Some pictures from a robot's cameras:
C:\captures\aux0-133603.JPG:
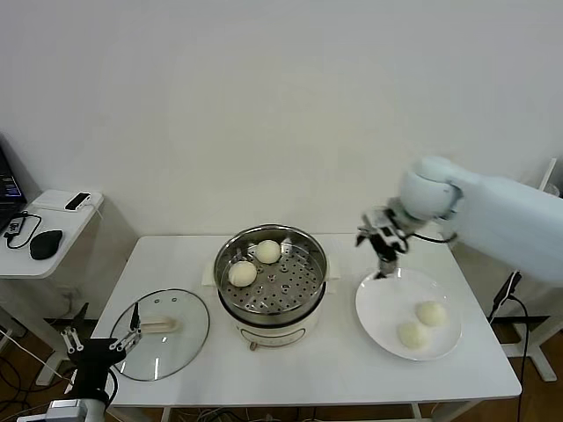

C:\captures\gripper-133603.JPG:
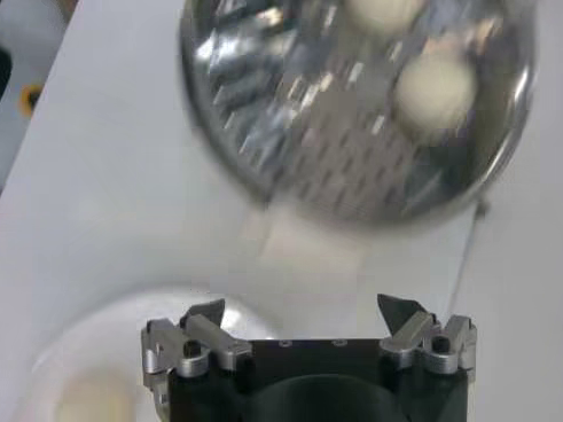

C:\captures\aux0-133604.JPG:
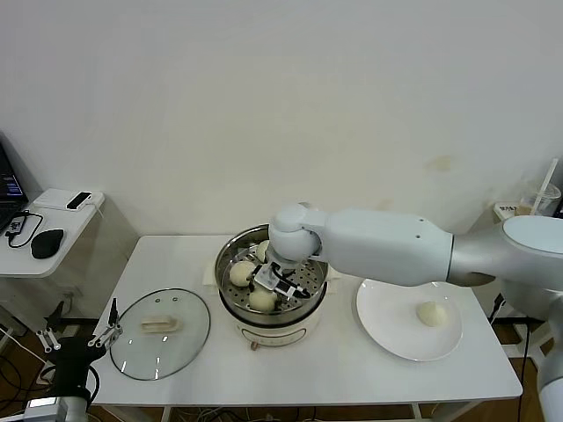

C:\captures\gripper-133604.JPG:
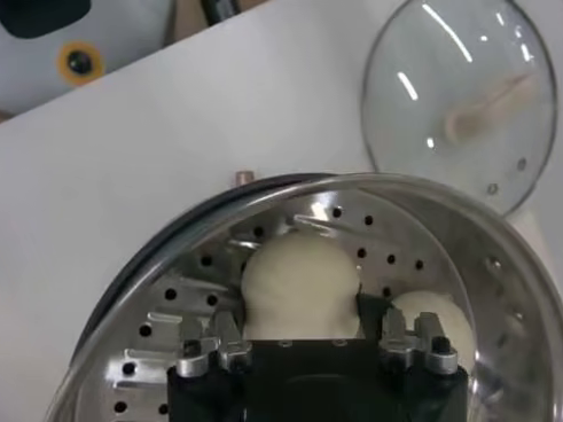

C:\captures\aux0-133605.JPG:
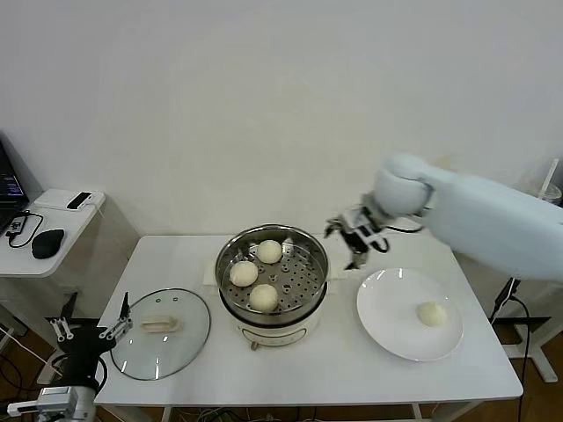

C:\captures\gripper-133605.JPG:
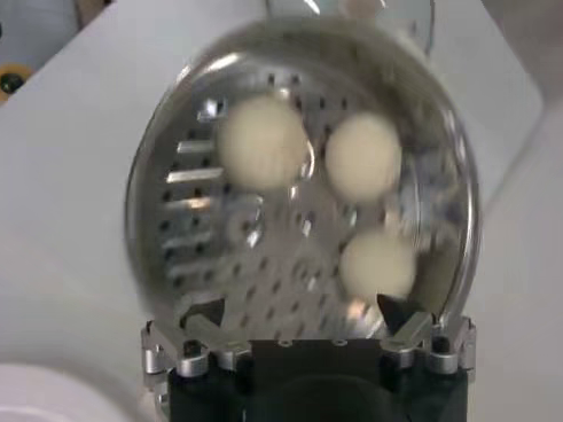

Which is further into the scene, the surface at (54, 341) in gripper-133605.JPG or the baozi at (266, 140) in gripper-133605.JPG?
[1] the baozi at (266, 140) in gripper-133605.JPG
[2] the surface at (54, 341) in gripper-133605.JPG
2

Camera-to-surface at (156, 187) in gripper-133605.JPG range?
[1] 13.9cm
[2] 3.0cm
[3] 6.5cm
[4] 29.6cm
4

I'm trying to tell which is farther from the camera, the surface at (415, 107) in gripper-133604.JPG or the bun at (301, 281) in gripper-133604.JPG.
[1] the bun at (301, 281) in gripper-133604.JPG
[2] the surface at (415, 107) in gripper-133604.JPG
2

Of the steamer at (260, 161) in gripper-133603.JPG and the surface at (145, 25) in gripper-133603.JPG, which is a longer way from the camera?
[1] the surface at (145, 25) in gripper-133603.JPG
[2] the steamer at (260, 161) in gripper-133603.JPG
1

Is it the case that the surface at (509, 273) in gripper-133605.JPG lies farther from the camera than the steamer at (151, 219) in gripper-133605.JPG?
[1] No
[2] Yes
2

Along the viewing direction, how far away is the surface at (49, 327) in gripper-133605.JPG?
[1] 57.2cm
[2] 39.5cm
2

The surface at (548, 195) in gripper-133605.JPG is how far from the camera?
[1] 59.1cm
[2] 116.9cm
1

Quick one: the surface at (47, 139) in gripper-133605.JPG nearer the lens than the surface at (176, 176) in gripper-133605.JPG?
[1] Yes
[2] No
2

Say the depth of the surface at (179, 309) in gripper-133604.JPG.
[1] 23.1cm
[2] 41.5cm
1

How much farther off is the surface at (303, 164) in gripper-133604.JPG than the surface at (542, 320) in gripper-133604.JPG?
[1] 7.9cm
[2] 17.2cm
2

